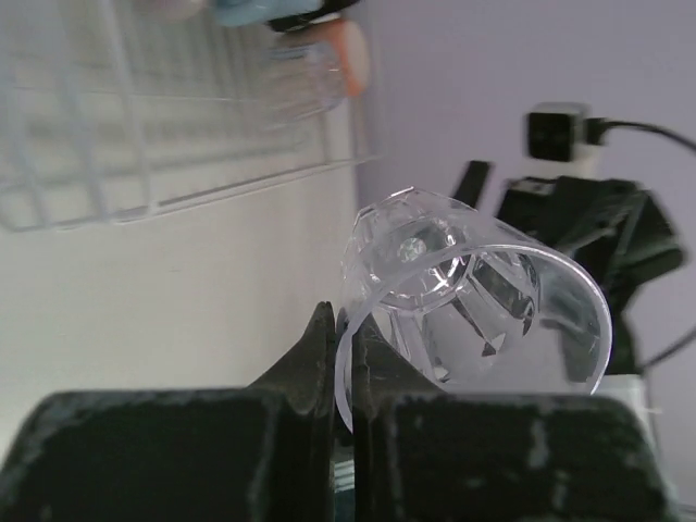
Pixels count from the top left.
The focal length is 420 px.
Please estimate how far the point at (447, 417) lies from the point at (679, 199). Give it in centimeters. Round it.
Approximately 82 centimeters.

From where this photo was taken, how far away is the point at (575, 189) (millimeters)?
Estimated at 312 millimeters.

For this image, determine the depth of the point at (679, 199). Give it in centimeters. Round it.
The point at (679, 199) sits about 66 centimeters away.

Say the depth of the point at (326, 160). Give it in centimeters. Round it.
The point at (326, 160) sits about 70 centimeters away.

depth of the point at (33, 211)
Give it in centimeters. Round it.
About 29 centimeters from the camera.

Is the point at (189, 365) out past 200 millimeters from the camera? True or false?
true

